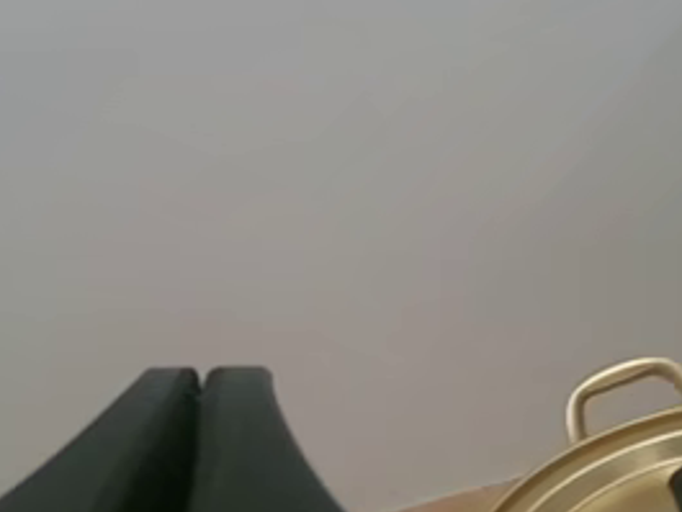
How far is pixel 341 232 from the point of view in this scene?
47.9 cm

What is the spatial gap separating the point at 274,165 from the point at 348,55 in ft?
0.20

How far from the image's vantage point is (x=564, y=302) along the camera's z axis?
0.49 meters

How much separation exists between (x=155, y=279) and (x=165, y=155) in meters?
0.06

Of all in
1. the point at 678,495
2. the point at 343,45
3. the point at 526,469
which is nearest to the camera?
the point at 678,495

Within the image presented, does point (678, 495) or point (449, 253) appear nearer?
point (678, 495)

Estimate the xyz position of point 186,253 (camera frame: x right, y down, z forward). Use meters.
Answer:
(-0.075, -0.002, 0.485)

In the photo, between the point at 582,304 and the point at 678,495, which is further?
the point at 582,304

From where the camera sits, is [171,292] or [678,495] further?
[171,292]

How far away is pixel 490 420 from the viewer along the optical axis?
0.51 meters

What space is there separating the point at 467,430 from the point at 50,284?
0.22 m

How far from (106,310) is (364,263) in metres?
0.13

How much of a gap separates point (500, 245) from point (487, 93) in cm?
7.4

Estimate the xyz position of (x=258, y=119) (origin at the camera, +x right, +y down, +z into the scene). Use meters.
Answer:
(-0.038, -0.064, 0.462)

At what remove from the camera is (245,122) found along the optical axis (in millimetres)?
463

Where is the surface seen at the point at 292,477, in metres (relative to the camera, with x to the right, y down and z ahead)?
(-0.005, 0.021, 0.097)

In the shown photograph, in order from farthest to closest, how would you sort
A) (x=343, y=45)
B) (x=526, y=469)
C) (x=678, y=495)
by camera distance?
(x=526, y=469) > (x=343, y=45) > (x=678, y=495)

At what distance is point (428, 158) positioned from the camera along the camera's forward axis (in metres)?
0.47

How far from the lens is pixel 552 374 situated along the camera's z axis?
1.643ft

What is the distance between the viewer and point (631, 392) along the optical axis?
1.652ft

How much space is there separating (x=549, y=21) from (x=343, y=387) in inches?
7.99

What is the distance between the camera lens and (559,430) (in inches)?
20.10

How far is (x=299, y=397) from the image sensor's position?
508 millimetres
